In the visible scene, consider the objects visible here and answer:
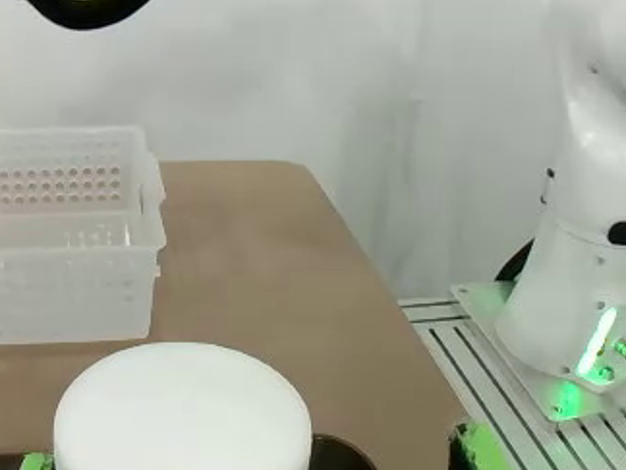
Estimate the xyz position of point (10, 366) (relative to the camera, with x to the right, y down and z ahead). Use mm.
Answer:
(-178, 78, 384)

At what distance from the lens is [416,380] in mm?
433

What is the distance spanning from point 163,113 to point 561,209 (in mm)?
835

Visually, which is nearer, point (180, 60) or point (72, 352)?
point (72, 352)

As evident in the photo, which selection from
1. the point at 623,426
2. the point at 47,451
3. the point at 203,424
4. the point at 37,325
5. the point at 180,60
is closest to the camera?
the point at 203,424

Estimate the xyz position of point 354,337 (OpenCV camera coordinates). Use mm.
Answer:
(29, 68, 466)

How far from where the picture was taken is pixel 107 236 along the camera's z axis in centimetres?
53.5

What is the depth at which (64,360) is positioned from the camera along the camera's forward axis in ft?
1.301

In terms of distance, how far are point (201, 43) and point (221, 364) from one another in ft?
3.982

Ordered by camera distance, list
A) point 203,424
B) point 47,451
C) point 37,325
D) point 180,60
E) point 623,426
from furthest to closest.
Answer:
point 180,60 > point 623,426 > point 37,325 > point 47,451 > point 203,424

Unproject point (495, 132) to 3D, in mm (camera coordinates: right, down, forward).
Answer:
(428, -237, 1587)

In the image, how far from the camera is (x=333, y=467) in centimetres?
34.2

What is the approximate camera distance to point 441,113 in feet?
5.036

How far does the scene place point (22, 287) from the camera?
38.1 cm

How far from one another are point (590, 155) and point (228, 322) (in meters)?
0.418

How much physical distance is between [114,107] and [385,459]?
1.045 m

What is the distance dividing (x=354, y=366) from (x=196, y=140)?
99.0 cm

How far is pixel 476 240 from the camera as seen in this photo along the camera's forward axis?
5.709ft

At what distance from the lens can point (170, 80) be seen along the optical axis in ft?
4.189

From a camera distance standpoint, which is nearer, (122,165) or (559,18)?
(122,165)

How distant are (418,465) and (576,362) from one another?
0.410 metres

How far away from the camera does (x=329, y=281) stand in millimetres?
524

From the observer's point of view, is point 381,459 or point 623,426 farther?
point 623,426
